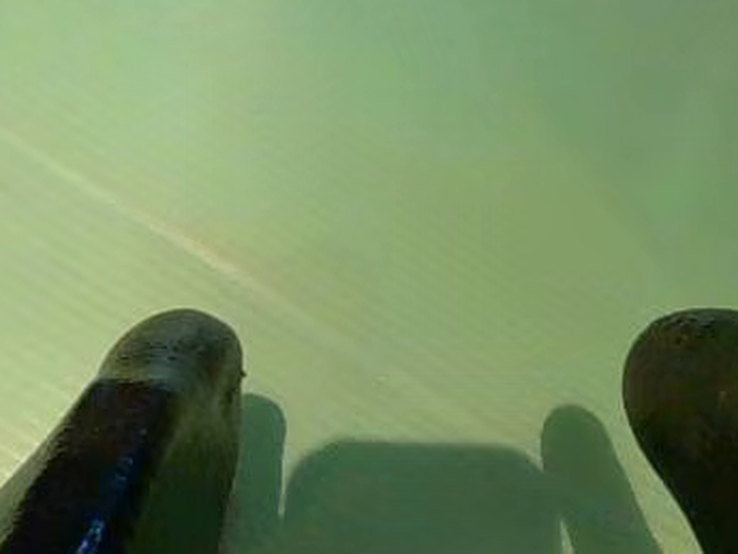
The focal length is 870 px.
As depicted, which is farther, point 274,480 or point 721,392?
point 274,480

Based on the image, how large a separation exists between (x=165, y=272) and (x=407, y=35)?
7.6cm

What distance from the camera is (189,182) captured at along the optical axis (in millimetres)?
154

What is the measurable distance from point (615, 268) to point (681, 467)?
3.05 inches

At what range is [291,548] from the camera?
0.129 m

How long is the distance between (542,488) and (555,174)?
66mm

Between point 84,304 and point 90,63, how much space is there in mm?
49

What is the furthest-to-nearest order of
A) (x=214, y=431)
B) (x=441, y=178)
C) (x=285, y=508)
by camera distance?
(x=441, y=178) > (x=285, y=508) > (x=214, y=431)

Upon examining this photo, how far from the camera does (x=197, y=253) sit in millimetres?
148

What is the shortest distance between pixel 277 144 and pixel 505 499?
76mm

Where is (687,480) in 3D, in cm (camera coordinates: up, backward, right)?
(-2.3, -9.5, 3.6)

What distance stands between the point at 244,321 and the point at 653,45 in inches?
4.81

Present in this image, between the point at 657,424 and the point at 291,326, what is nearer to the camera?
the point at 657,424

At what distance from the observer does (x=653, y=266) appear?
0.562 feet

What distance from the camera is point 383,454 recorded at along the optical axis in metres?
0.139

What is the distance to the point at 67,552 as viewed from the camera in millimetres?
61

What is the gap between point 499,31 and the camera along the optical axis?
0.628 ft

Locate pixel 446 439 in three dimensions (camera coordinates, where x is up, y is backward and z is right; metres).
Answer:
(-0.027, -0.142, 0.013)

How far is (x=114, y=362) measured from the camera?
3.41 inches

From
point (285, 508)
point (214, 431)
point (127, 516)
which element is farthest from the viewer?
point (285, 508)

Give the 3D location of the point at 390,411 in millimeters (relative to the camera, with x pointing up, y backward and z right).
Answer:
(-22, -142, 4)

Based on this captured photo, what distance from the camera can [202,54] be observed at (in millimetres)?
168

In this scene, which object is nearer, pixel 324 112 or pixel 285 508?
pixel 285 508
